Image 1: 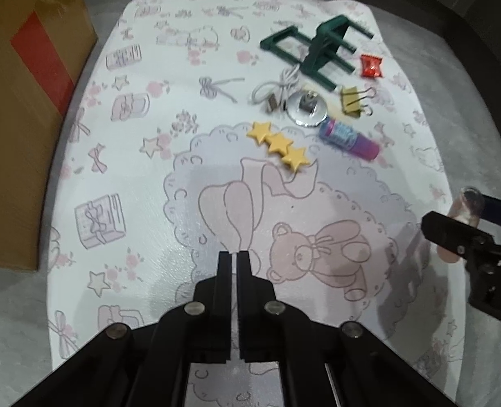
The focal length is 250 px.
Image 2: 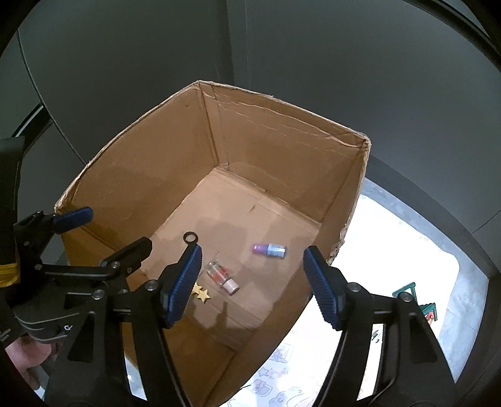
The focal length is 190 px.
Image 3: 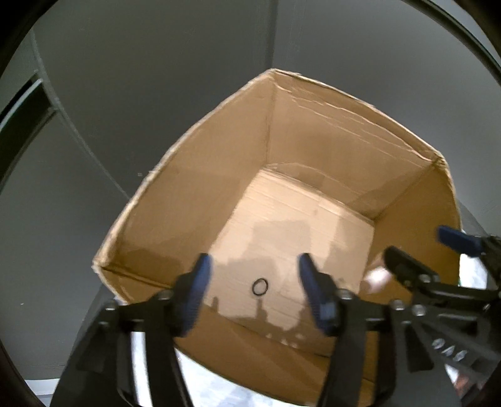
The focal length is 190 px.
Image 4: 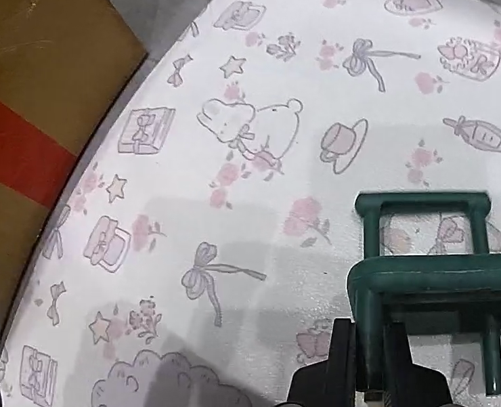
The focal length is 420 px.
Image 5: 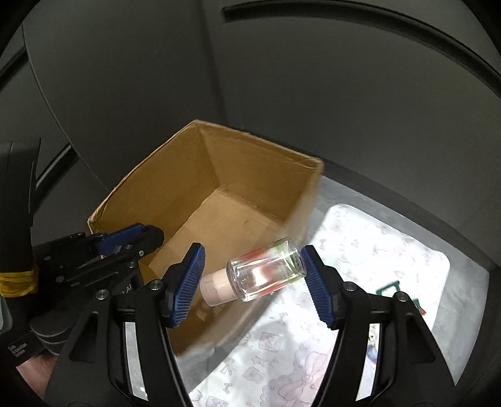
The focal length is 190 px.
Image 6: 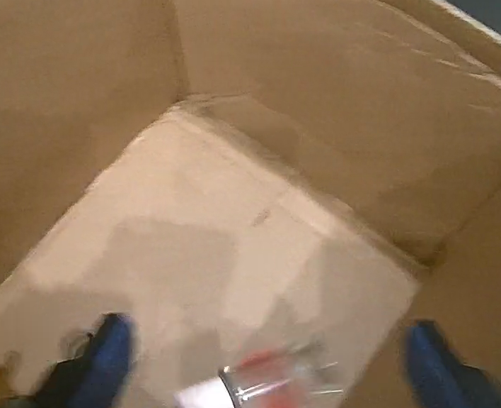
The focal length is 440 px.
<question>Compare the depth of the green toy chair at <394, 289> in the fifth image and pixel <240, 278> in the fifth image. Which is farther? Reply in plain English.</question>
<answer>Farther: the green toy chair at <394, 289> in the fifth image</answer>
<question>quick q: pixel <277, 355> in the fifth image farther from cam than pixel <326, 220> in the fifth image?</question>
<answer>No.</answer>
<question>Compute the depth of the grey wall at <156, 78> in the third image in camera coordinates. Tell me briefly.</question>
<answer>About 147 millimetres from the camera.</answer>
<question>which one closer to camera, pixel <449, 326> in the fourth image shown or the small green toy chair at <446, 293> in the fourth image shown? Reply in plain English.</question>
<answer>The small green toy chair at <446, 293> in the fourth image shown, by the look of it.</answer>
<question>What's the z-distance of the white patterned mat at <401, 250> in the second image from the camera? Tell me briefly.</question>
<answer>It's 315 millimetres away.</answer>
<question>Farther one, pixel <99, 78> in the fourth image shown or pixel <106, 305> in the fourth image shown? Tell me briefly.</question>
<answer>Pixel <99, 78> in the fourth image shown is further away.</answer>
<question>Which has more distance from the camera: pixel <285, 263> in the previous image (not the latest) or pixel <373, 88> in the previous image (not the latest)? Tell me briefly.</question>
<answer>Pixel <373, 88> in the previous image (not the latest), by depth.</answer>
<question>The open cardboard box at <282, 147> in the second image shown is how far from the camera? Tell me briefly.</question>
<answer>It's roughly 279 millimetres from the lens.</answer>
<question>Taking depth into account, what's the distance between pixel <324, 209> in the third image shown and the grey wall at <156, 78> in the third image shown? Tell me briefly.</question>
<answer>It's about 321 millimetres.</answer>
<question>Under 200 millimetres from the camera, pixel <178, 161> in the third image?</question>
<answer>Yes.</answer>
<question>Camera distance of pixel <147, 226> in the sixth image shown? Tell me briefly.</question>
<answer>Looks like 330 millimetres.</answer>
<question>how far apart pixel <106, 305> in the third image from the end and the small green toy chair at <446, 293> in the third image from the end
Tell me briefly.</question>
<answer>About 198 millimetres.</answer>
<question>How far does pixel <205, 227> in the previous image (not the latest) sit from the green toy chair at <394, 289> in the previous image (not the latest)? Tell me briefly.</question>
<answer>~464 millimetres</answer>
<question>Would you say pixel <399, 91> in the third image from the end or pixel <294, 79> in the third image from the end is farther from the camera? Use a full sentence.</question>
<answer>Pixel <294, 79> in the third image from the end is deeper.</answer>
